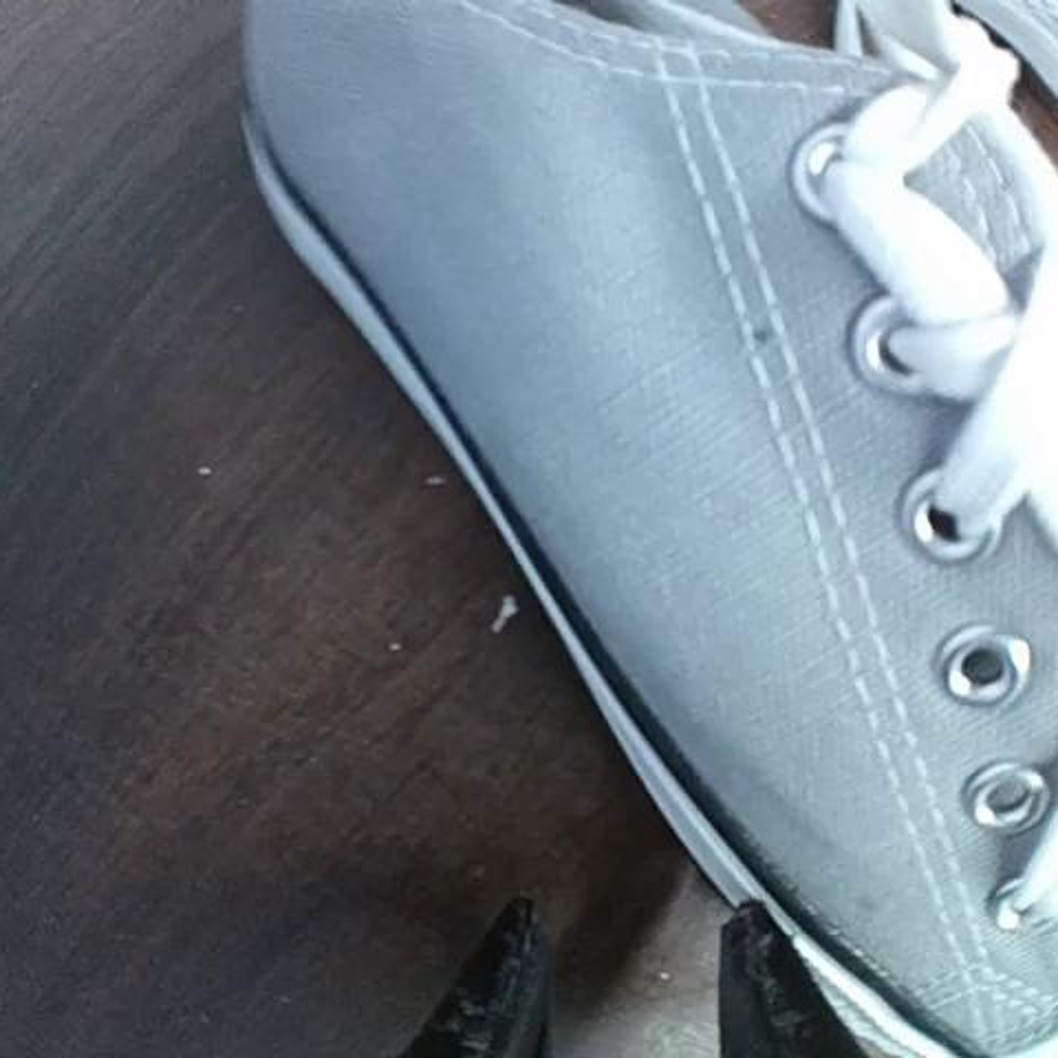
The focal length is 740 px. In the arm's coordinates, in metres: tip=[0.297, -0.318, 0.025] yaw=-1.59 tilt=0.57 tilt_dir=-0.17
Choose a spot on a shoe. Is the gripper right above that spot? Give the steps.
Shoe: pixel (757, 320)
Going straight down, the gripper lands at: (625, 897)
Error right in the picture ≈ 0.007 m
Error up in the picture ≈ 0.068 m
Picture right, in the arm's axes = (cos(yaw), sin(yaw)) = (cos(-1.59), sin(-1.59)) = (-0.019, -1.000)
Picture up, in the arm's axes = (-sin(yaw), cos(yaw)) = (1.000, -0.019)
Move = error right × picture right + error up × picture up = 0.007 × (-0.019, -1.000) + 0.068 × (1.000, -0.019) = (0.068, -0.008) m
Target = tip + move = (0.297, -0.318) + (0.068, -0.008) = (0.365, -0.326) m
Distance to move = √(0.068² + (-0.008)²) = 0.068 m
Lined up (within 0.02 m)? 0.068 ≥ 0.02, so no
